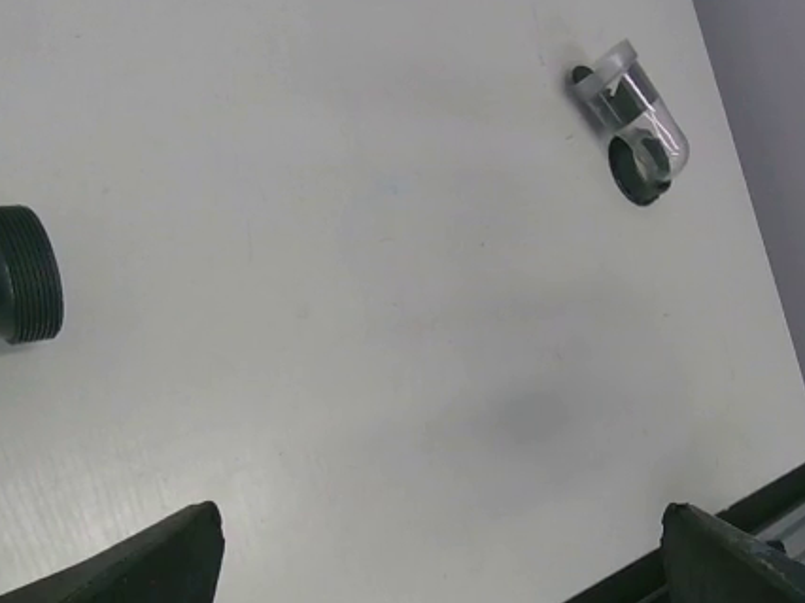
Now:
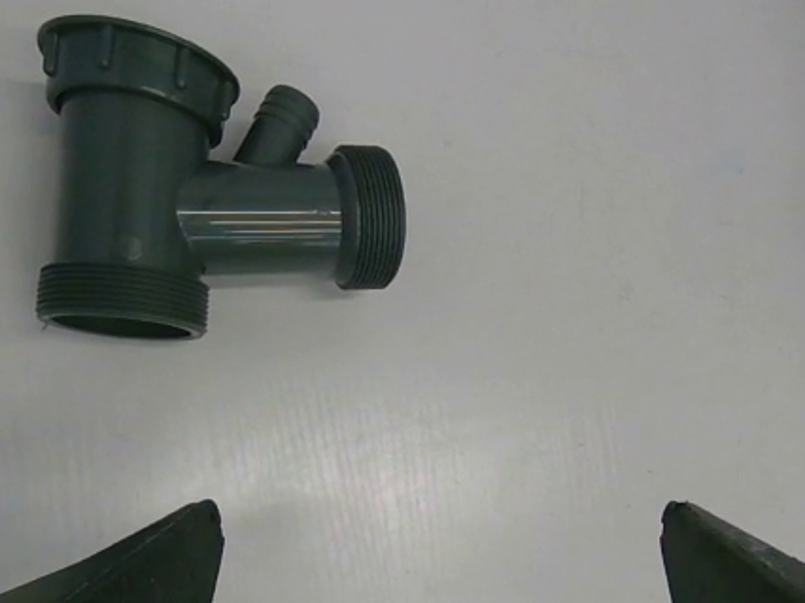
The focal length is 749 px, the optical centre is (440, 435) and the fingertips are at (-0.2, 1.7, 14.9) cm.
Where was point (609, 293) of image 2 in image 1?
[288, 313]
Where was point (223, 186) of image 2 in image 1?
out of view
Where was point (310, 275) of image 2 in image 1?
out of view
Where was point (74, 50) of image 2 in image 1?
out of view
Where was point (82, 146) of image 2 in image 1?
out of view
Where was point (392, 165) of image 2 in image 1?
[36, 222]
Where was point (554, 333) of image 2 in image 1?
[240, 356]
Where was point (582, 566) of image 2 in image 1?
[301, 562]
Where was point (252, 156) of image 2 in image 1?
out of view
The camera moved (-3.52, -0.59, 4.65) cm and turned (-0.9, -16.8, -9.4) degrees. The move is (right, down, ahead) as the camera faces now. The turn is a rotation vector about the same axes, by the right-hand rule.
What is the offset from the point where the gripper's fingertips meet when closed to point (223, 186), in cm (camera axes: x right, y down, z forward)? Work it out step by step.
In image 1: out of view, so can't triangulate
Depth ~ 26.3 cm
Right of the camera = (x - centre x) * depth / focal length = (223 - 440) * 26.3 / 749 = -7.6 cm
Down from the camera = (y - centre y) * depth / focal length = (186 - 435) * 26.3 / 749 = -8.7 cm
From the fingertips = (right, down, depth) - fingertips = (-7.6, -8.7, 26.3) - (-0.2, 1.7, 14.9) = (-7.4, -10.4, 11.4) cm
Is that point where the fingertips would close? no
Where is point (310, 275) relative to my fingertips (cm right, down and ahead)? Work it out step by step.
In image 1: out of view, so can't triangulate
Depth ~ 29.6 cm
Right of the camera = (x - centre x) * depth / focal length = (310 - 440) * 29.6 / 749 = -5.1 cm
Down from the camera = (y - centre y) * depth / focal length = (275 - 435) * 29.6 / 749 = -6.3 cm
From the fingertips = (right, down, depth) - fingertips = (-5.1, -6.3, 29.6) - (-0.2, 1.7, 14.9) = (-4.9, -8.0, 14.7) cm
Is that point where the fingertips would close? no
